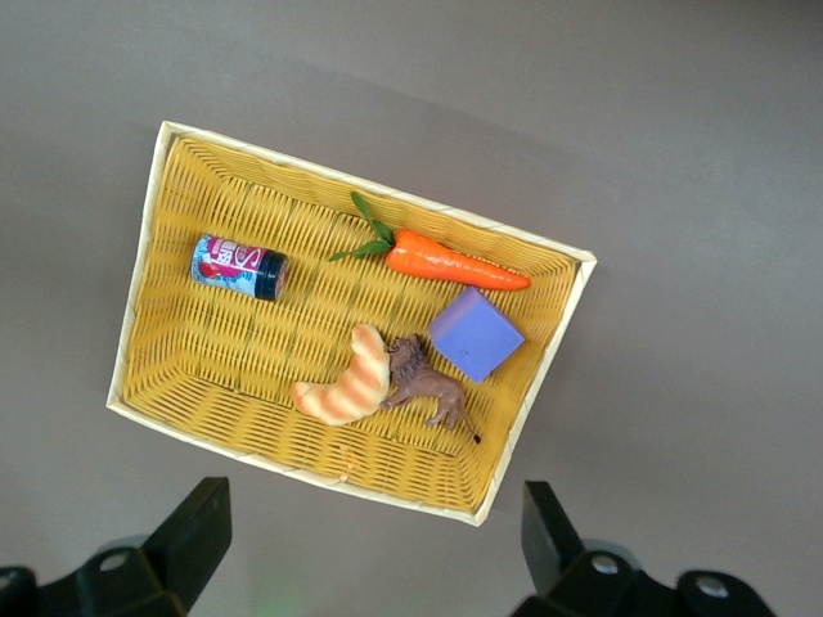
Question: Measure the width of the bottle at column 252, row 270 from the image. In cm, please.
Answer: Approximately 4.1 cm

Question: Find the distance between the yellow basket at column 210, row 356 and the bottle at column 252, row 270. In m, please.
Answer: Approximately 0.131 m

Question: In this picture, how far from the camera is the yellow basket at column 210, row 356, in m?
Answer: Approximately 0.522 m

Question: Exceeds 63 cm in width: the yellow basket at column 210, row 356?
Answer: No

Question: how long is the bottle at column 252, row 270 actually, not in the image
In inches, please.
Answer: Approximately 3.3 in

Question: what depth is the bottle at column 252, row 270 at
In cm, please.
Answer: Approximately 45.0 cm

